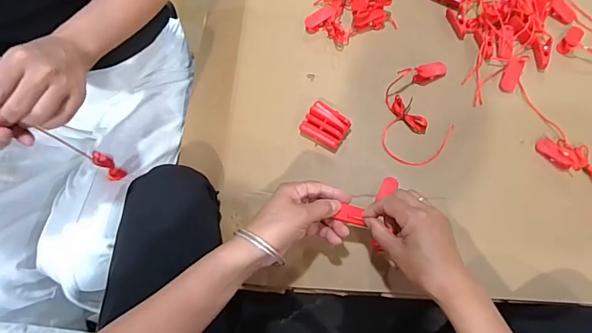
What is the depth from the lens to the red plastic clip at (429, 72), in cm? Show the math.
Edge pixels: (412, 77), (446, 69)
Physical size across the line of sight ≈ 5.0 cm
Size in the image = √((446 − 412)² + (77 − 69)²) = 35 px
Focal length ≈ 400 px
Depth = focal length × physical size / size in the image = 400 × 5.0 / 35 = 57.1 cm
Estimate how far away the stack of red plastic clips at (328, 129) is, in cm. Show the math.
Edge pixels: (305, 114), (346, 138)
Physical size across the line of sight ≈ 6.5 cm
Size in the image = √((346 − 305)² + (138 − 114)²) = 48 px
Depth = focal length × physical size / size in the image = 400 × 6.5 / 48 = 54.2 cm
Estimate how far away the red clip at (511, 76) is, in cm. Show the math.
Edge pixels: (518, 56), (505, 92)
Physical size across the line of sight ≈ 5.6 cm
Size in the image = √((518 − 505)² + (92 − 56)²) = 38 px
Depth = focal length × physical size / size in the image = 400 × 5.6 / 38 = 58.9 cm
